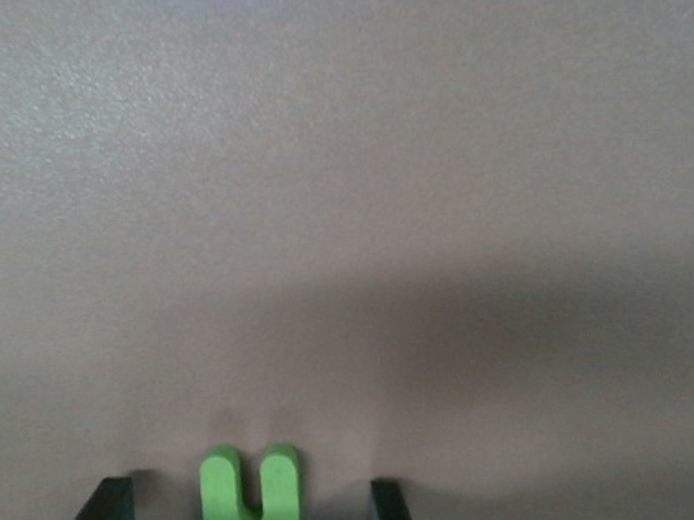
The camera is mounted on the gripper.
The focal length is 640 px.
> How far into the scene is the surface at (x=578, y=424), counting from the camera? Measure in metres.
Estimated at 0.152 m.
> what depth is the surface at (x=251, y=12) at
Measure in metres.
I'd say 0.146 m.
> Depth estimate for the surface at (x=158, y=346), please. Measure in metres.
0.152 m.
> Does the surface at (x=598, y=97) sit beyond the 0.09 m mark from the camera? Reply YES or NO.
YES
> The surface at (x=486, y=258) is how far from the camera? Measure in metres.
It's about 0.149 m away.
